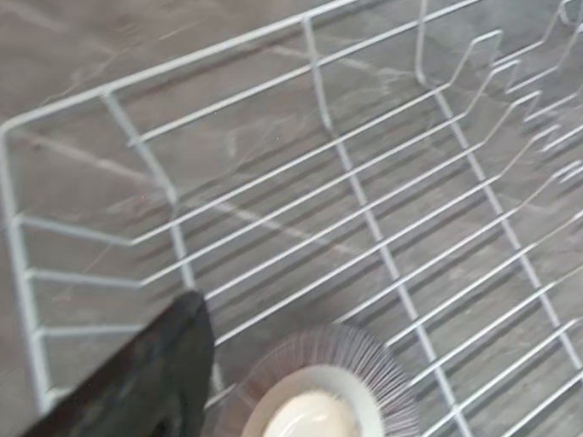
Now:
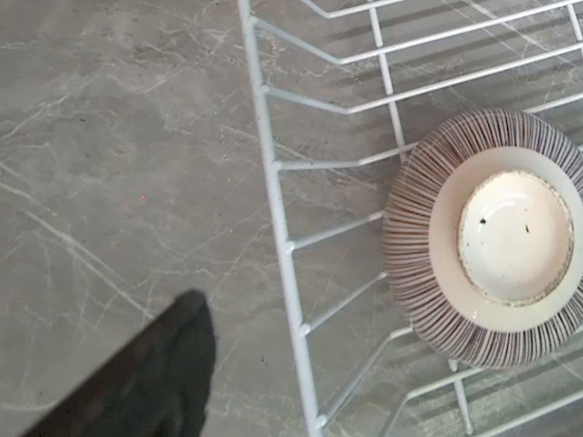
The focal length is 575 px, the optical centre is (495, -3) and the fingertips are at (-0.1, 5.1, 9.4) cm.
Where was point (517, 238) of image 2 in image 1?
out of view
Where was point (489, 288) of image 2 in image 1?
out of view
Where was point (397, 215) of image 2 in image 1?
out of view
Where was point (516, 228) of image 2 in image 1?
out of view
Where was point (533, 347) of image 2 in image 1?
out of view
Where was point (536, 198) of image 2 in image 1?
[326, 411]
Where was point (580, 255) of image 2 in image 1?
out of view
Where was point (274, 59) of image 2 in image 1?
[68, 357]
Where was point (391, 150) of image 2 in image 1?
[211, 399]
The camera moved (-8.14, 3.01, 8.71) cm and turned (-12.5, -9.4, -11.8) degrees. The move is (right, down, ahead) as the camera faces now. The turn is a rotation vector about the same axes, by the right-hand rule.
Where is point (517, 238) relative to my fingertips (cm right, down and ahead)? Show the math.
Match in image 1: out of view, so can't triangulate
Estimated depth: about 23.9 cm
Right of the camera: about 0.9 cm
Down from the camera: about 9.4 cm
From the fingertips = (right, down, depth) - fingertips = (0.9, 9.4, 23.9) - (-0.1, 5.1, 9.4) = (1.0, 4.3, 14.5) cm
Between the fingers? no
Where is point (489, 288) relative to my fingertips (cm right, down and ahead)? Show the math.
Match in image 1: out of view, so can't triangulate
Estimated depth: about 23.2 cm
Right of the camera: about -0.2 cm
Down from the camera: about 11.0 cm
From the fingertips = (right, down, depth) - fingertips = (-0.2, 11.0, 23.2) - (-0.1, 5.1, 9.4) = (-0.1, 5.9, 13.8) cm
Between the fingers? no
